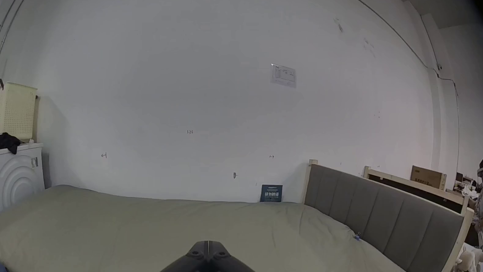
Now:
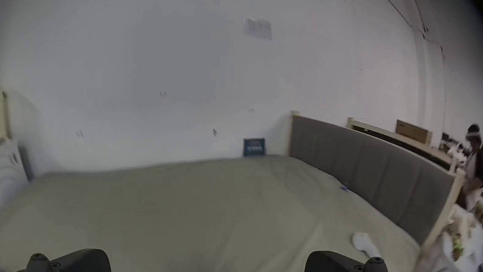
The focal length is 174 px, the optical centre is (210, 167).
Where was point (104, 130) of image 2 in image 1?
[128, 156]
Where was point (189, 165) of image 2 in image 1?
[206, 204]
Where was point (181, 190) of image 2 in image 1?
[196, 227]
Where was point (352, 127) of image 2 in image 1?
[367, 176]
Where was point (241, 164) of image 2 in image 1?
[257, 208]
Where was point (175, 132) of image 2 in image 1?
[196, 170]
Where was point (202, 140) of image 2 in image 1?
[222, 181]
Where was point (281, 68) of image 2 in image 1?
[303, 117]
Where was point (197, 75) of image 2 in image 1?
[224, 118]
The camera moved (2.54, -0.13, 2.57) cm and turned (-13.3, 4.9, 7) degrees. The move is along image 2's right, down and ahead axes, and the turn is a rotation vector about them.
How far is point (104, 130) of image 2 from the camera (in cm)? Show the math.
Same point in image 1: (128, 156)
Lens distortion: too large to triangulate
Depth by eye ≈ 103.8 cm
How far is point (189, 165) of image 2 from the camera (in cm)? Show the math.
Same point in image 1: (206, 204)
Lens distortion: small
Without the rotation = (206, 204) rotated by (13.3, -4.9, -7) degrees = (193, 164)
Shift in x = 193 - 189 = 4 px, too small to triangulate
Depth by eye ≈ 109.5 cm
